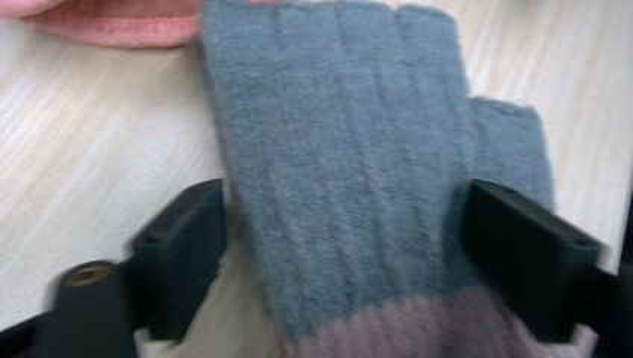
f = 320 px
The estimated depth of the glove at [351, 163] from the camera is 0.090 meters.
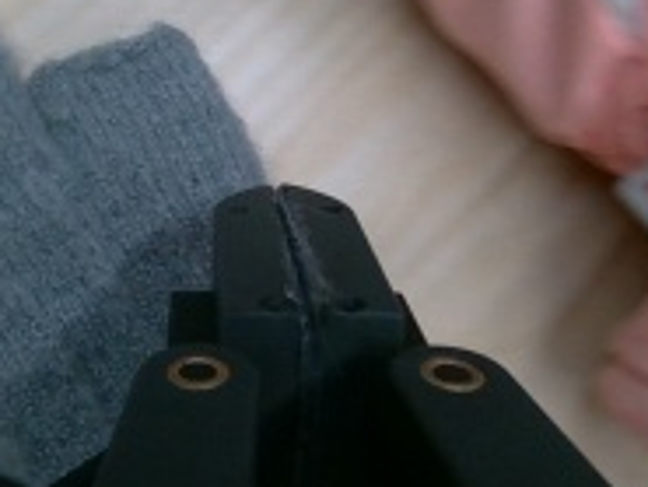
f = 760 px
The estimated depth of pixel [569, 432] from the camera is 0.124 meters.
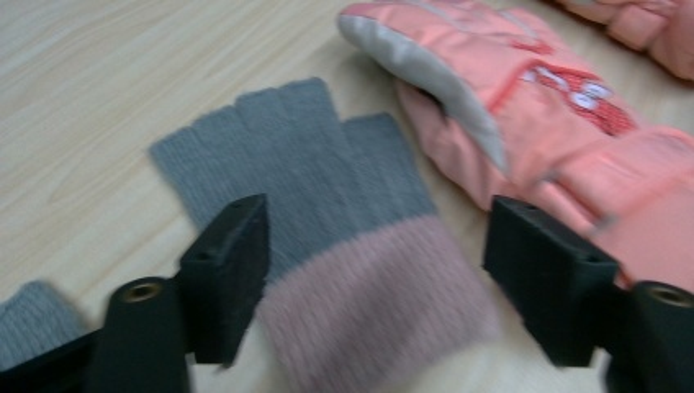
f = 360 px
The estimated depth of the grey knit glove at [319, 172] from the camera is 0.174 meters.
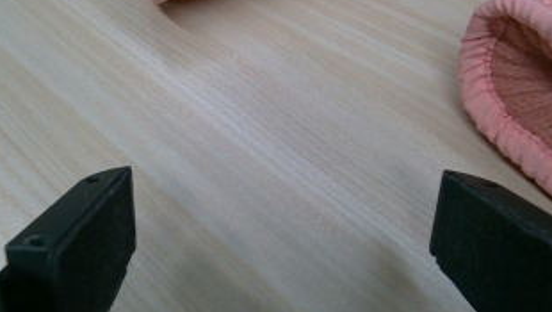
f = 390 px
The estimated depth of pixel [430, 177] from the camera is 0.129 meters.
